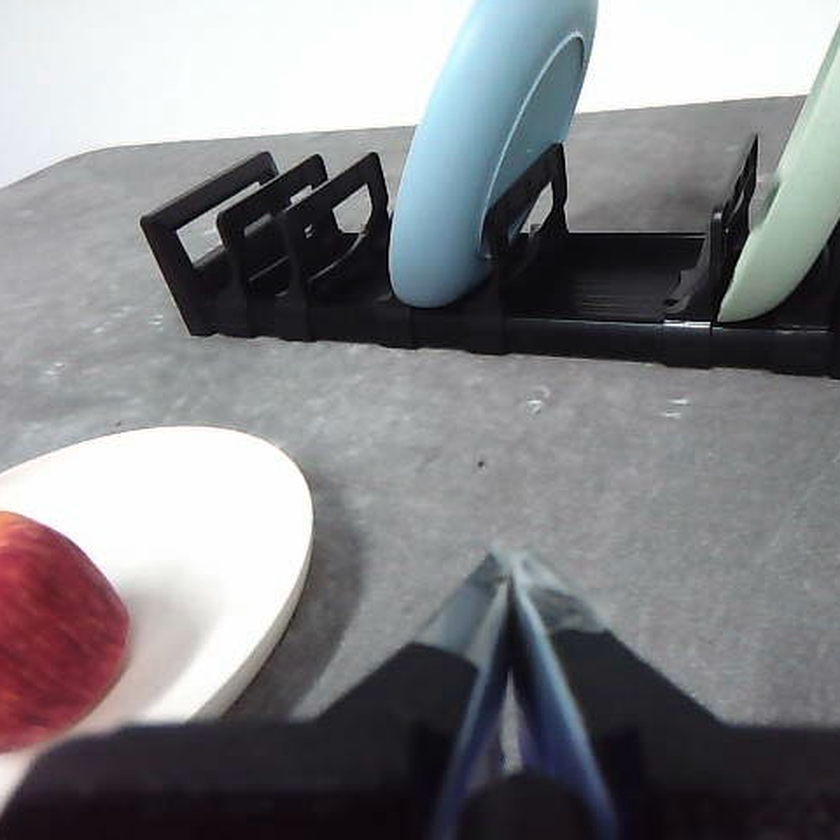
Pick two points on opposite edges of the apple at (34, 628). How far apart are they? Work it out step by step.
Actual size ≈ 6.9 cm
Edge pixels: (34, 520), (34, 742)
Size in pixels = 742 - 520 = 222 px
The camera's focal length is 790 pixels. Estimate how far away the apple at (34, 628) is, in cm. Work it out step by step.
Distance = focal length * actual size / size in pixels = 790 * 6.9 / 222 = 24.6 cm
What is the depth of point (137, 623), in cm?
30.5
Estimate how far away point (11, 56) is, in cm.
93.1
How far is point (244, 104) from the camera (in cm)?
87.8
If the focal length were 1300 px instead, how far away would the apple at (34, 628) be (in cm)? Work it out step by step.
Distance = focal length * actual size / size in pixels = 1300 * 6.9 / 222 = 40.4 cm
